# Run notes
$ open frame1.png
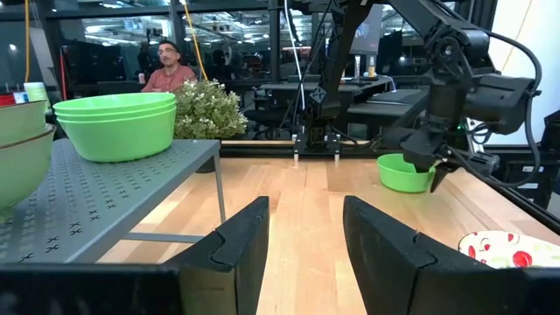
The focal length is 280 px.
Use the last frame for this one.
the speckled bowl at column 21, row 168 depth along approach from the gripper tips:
5.4 cm
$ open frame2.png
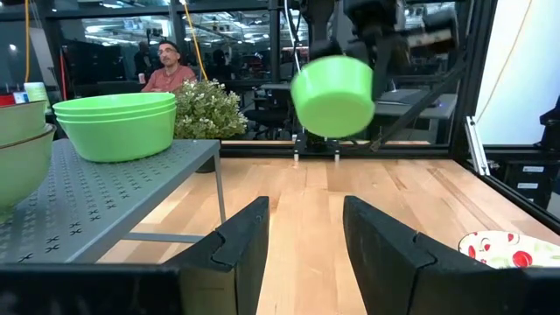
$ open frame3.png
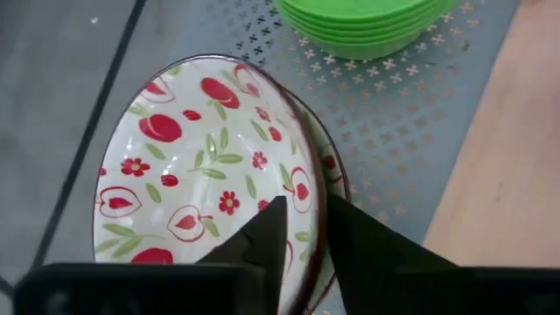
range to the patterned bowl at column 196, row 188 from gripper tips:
7.4 cm
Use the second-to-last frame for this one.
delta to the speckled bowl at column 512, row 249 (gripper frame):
right 24.4 cm, down 14.3 cm, forward 16.3 cm
